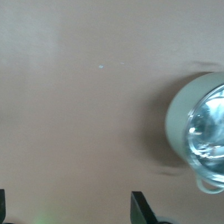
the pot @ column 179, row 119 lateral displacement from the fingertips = 0.229 m to the right
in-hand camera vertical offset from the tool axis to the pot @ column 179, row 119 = 0.039 m up
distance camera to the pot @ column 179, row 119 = 0.477 m
